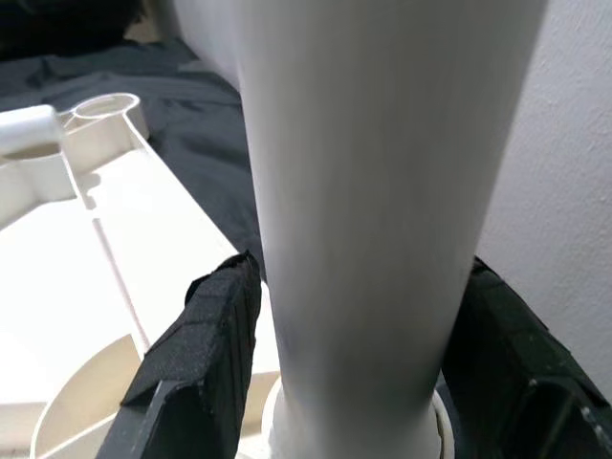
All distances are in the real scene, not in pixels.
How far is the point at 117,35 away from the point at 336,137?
100.5 centimetres

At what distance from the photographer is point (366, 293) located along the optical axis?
0.200 feet

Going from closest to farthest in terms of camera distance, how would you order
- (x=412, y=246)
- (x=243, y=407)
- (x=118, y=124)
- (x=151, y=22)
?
(x=412, y=246) → (x=243, y=407) → (x=118, y=124) → (x=151, y=22)

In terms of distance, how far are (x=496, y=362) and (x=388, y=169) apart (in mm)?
39

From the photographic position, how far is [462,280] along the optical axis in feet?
0.215

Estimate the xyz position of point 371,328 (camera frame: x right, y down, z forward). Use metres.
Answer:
(0.011, 0.018, 0.065)

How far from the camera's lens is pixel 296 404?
0.088 m

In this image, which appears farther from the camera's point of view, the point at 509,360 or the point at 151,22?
the point at 151,22

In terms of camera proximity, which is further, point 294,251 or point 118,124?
point 118,124

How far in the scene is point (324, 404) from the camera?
80 millimetres

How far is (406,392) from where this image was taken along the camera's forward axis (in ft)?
0.251

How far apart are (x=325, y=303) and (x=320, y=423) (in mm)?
36

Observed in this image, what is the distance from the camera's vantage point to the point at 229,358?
69mm

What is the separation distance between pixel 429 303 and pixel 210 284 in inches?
1.67

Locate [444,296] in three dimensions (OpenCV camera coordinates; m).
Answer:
(0.023, 0.012, 0.064)

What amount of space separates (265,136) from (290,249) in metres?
0.018

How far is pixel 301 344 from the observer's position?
0.244ft

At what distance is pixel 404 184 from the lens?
0.052 meters

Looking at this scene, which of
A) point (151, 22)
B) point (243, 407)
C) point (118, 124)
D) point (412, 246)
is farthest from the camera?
point (151, 22)

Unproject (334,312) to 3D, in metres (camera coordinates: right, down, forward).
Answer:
(0.005, 0.015, 0.065)

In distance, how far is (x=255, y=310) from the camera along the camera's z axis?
3.58 inches

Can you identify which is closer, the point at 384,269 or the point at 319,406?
the point at 384,269
